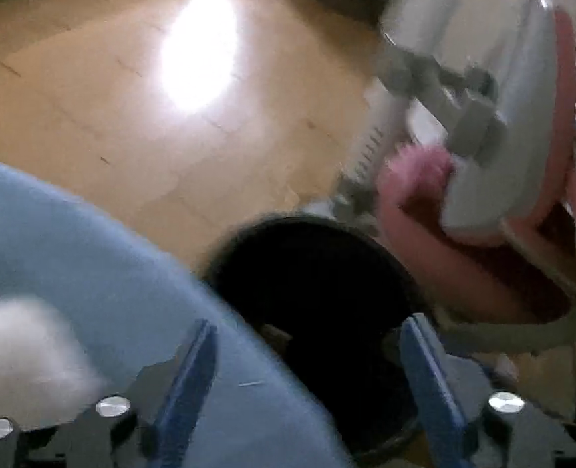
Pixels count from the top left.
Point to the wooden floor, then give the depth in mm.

[51, 79], 1029 millimetres

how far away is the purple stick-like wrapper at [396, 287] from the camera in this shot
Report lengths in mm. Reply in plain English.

I can't spot any purple stick-like wrapper.

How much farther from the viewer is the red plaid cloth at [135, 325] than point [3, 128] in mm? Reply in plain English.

I can't spot any red plaid cloth.

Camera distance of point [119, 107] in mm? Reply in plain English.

1083 millimetres or so.

